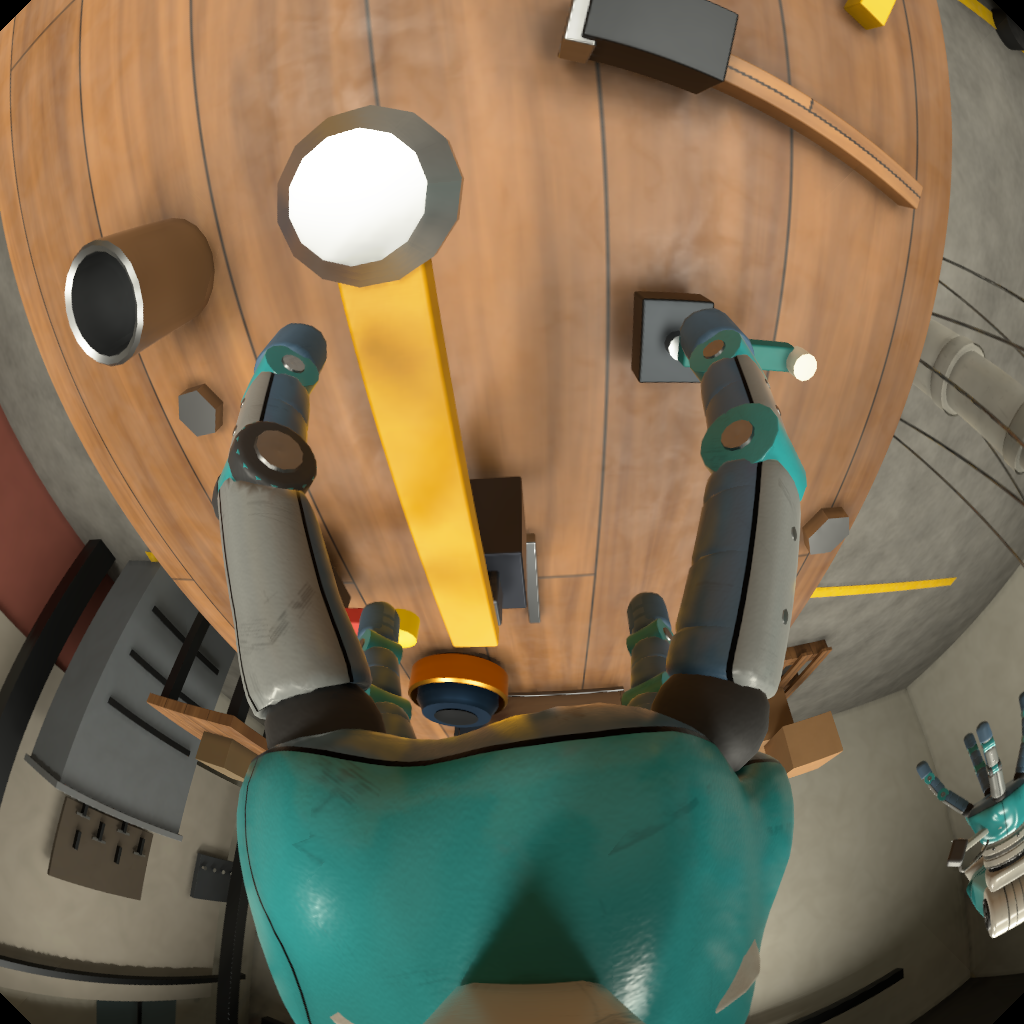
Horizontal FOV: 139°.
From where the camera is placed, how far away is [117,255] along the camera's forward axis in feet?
0.473

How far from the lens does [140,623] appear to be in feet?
5.265

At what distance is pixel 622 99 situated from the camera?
0.169 meters

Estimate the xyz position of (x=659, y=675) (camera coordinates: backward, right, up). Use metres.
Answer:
(-0.113, 0.043, -0.048)

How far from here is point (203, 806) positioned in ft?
7.731

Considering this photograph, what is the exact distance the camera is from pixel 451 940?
20 mm

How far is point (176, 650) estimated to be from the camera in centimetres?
184.9

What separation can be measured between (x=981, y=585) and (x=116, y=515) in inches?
257.59

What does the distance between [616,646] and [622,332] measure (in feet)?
1.408

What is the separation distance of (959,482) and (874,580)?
81.6cm

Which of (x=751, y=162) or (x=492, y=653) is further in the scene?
(x=492, y=653)

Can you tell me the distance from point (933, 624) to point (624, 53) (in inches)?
183.46

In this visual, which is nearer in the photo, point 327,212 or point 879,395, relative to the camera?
point 327,212

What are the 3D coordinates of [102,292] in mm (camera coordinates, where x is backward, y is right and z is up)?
(-185, -319, 171)

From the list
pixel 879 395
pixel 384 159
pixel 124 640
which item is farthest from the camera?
pixel 124 640

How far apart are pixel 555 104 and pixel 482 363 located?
19.6 centimetres

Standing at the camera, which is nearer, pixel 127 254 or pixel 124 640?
pixel 127 254

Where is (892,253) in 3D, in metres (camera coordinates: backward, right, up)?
(-0.202, 0.318, 0.216)

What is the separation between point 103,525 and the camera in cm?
168.1

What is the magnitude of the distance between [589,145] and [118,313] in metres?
0.373

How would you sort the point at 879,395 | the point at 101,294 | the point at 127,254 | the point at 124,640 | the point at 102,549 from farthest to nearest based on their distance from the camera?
the point at 102,549 > the point at 124,640 > the point at 879,395 > the point at 101,294 > the point at 127,254

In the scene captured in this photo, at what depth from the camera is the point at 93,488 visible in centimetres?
149.5

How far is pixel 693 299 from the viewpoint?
231mm
